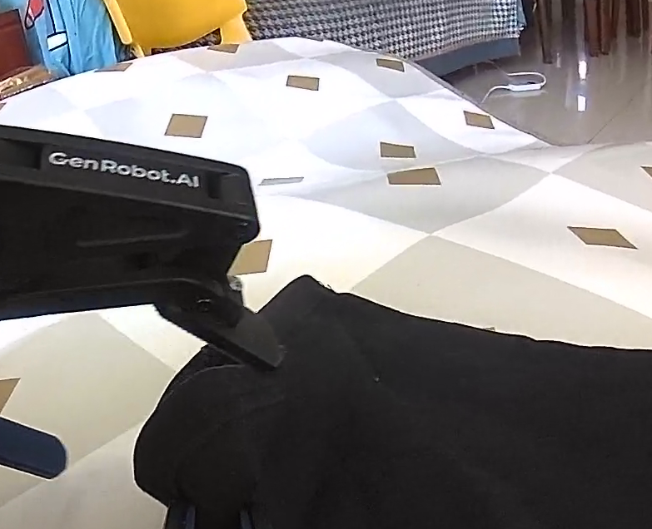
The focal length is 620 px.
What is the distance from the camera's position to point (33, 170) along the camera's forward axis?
12.4 centimetres

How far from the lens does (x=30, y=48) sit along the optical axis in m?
0.89

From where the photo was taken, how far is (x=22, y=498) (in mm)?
225

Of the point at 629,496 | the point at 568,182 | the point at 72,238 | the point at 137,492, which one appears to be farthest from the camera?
the point at 568,182

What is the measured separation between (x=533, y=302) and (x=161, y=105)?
564mm

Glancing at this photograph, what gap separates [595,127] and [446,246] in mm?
1408

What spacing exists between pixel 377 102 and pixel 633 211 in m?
0.45

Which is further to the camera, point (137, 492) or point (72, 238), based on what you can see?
point (137, 492)

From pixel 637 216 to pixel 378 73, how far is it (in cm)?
53.8

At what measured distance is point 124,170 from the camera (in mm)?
137

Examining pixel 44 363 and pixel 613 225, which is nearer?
pixel 44 363

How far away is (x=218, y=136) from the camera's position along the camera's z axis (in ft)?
2.38

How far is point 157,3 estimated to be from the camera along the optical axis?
929 millimetres

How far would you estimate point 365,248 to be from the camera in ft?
1.30

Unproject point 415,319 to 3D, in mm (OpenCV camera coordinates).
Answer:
(42, 25, 293)

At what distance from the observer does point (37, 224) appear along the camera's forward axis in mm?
128

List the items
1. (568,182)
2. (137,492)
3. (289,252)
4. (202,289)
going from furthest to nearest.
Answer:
(568,182) → (289,252) → (137,492) → (202,289)

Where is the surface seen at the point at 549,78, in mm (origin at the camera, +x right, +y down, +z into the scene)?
(786, -659, 2001)

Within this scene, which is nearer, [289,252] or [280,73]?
[289,252]

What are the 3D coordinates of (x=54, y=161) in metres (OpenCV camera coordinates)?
(-0.059, -0.025, 0.128)

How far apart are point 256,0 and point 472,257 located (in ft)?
3.34

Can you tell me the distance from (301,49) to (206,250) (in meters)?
0.89

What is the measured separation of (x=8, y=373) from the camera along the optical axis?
0.31m
